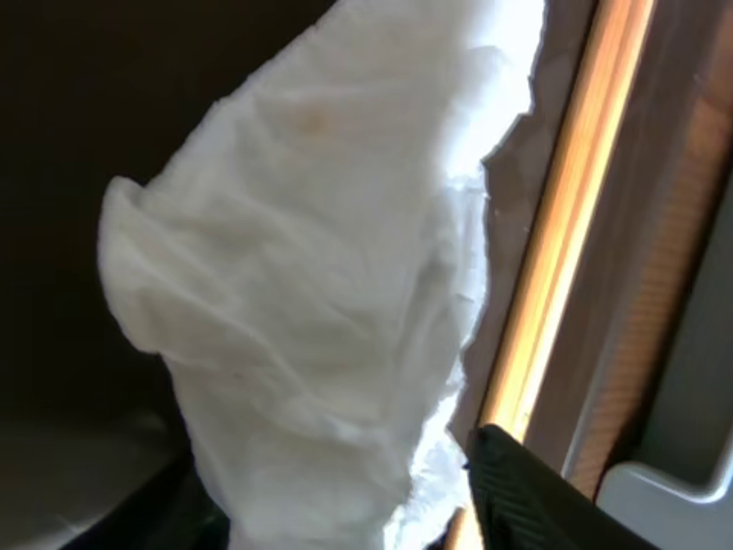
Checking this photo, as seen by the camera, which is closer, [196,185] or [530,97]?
[196,185]

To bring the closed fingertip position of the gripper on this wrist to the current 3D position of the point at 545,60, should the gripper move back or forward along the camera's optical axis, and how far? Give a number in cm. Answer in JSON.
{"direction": "forward", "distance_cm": 2.4}

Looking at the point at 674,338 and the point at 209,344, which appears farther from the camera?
the point at 674,338

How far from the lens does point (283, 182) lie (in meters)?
0.073

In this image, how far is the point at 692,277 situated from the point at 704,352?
1.14 inches

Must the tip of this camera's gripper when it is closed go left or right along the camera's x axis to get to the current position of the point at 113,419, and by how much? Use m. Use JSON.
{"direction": "left", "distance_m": 0.039}

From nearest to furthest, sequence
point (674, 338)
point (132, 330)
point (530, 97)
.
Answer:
point (132, 330) → point (530, 97) → point (674, 338)

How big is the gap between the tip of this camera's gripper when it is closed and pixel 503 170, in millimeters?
74

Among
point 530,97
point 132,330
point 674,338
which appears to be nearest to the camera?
point 132,330

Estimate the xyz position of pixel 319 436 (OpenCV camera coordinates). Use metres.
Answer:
(-0.007, 0.024, 0.073)

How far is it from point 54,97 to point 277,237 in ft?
0.121

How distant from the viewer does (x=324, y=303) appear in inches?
2.90

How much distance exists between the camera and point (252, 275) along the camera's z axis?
71 mm

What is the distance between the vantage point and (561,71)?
0.402ft

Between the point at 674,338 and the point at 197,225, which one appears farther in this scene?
the point at 674,338

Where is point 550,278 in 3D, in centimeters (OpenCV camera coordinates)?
(4.8, 0.1, 13.2)

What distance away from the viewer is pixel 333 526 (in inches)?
2.87

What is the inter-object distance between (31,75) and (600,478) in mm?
217

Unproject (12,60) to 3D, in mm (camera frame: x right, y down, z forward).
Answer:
(-47, -29, 64)

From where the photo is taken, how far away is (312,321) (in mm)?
73

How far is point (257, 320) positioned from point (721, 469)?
173 millimetres

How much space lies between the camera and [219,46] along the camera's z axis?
7.8 centimetres

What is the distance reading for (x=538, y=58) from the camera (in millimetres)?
118

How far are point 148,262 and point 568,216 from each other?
0.103 meters

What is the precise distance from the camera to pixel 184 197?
6.9 centimetres

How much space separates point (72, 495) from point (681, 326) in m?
0.205

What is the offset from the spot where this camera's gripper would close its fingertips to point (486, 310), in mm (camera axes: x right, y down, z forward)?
(35, -25, 34)
